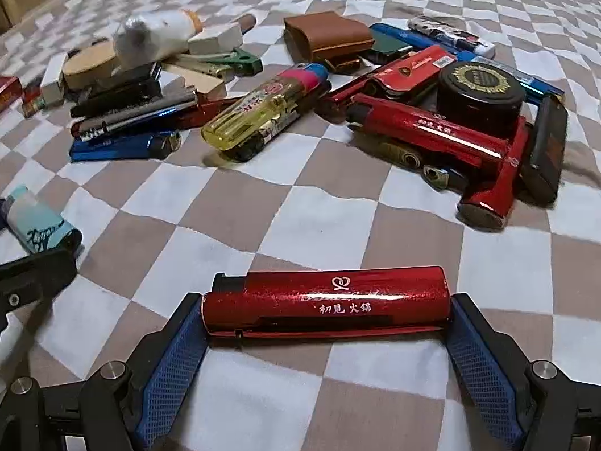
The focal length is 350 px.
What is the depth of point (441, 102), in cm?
17.4
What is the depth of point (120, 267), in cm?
12.7
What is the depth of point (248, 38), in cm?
28.0
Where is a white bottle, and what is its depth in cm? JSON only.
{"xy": [146, 38], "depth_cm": 20.1}
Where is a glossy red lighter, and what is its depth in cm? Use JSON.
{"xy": [380, 300], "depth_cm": 10.4}
